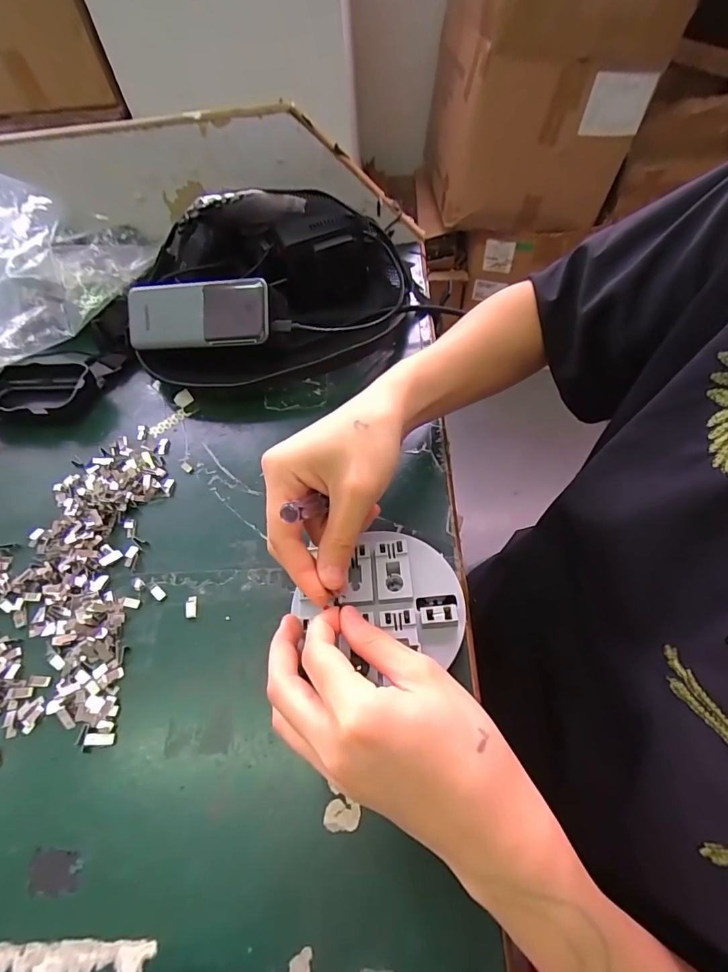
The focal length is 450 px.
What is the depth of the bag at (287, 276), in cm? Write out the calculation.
Edge pixels: (127, 293), (412, 291)
Physical span ~ 25.7 cm
Span in the image = sqrt((412 - 127)**2 + (293 - 291)**2) = 285 px
Distance from the camera = focal length * physical span / span in the image = 450 * 25.7 / 285 = 40.6 cm
